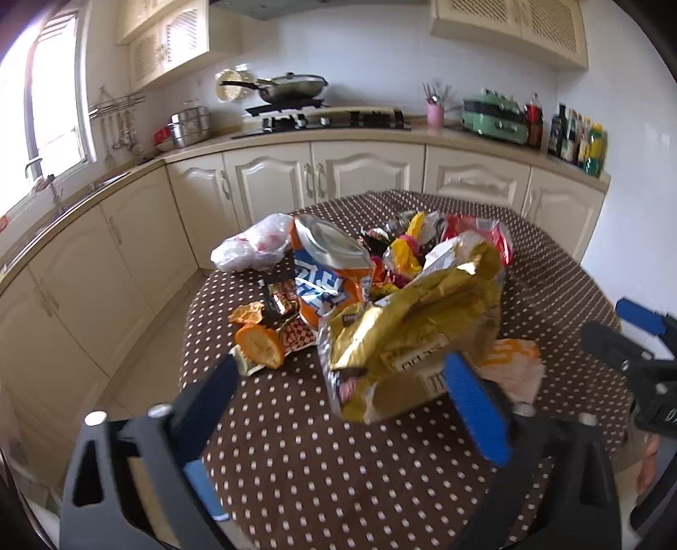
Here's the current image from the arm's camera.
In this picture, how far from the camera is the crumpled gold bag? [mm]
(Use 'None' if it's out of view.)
134 mm.
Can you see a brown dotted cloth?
Yes.
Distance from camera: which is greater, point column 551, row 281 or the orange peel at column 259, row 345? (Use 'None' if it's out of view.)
Point column 551, row 281.
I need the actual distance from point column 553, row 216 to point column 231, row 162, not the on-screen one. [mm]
1331 mm.
